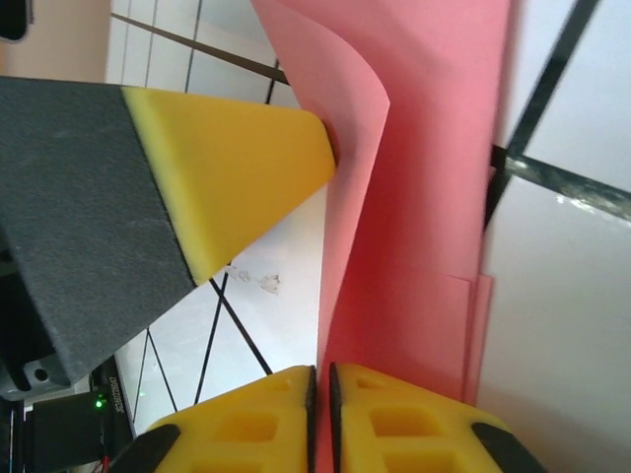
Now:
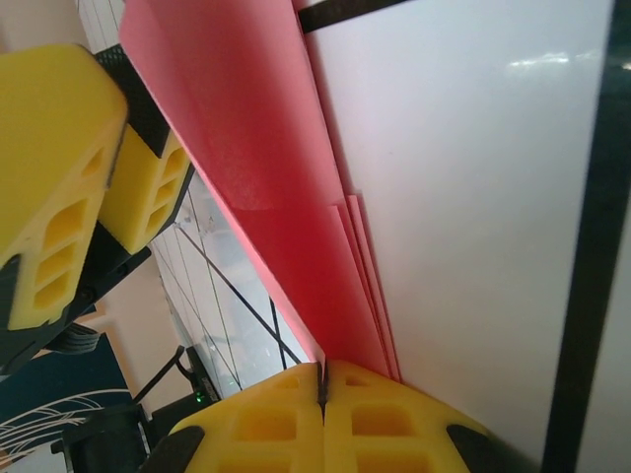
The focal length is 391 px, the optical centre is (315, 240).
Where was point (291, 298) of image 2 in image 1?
moved
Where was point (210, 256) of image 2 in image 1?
[234, 302]
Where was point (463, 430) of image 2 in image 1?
on the gripper
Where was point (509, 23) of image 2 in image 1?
out of view
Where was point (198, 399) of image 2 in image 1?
[99, 402]
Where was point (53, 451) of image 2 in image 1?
out of view
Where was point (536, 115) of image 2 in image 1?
out of view
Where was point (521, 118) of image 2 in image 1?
out of view
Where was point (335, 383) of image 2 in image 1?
on the gripper
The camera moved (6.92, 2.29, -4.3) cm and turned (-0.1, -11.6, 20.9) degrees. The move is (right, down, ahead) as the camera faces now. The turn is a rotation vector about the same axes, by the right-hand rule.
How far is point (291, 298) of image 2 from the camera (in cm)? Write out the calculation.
Match in image 1: it moved, so can't triangulate
Depth ~ 8.4 cm
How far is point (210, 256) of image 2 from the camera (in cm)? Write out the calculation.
Match in image 1: (234, 302)
Lens distortion: small
Corrected for the turn = (234, 302) rotated by (0.1, 11.6, -20.9) degrees = (339, 311)
Parallax in x = 339 - 210 = 129 px
Pixels from centre = 339 - 315 = 24 px
Depth = (focal length * move right - pixels from centre * move ahead) / parallax = (391 * 6.92 - 24 * (-4.3)) / 129 = (2705.72 - (-103.2)) / 129 = 2808.92 / 129 = 21.8 cm
